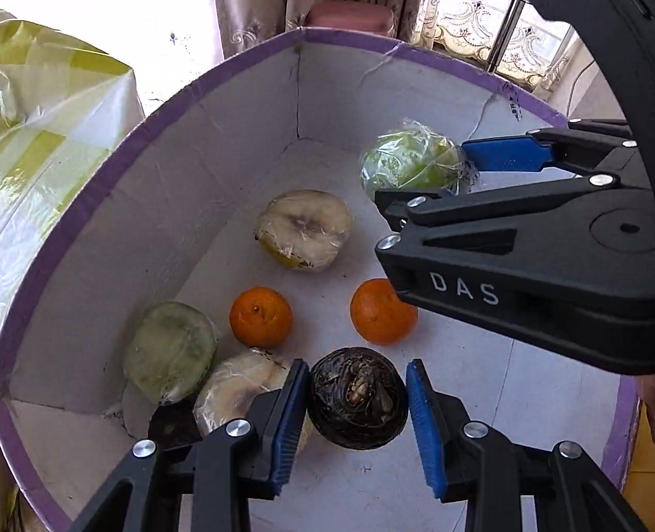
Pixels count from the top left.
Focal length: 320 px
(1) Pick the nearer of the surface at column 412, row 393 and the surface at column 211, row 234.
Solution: surface at column 412, row 393
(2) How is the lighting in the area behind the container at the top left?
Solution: Very bright and overexposed
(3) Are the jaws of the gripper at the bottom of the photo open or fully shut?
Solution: The jaws are open, with a dark round object between their blue tips.
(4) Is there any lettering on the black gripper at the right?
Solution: Yes, the letters "DAS" are printed on it in white.
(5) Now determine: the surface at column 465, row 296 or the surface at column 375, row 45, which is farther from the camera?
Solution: surface at column 375, row 45
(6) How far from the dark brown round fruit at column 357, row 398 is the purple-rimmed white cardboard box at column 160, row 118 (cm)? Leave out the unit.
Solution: 16.7
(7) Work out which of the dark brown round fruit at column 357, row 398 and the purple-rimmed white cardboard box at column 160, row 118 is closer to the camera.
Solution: dark brown round fruit
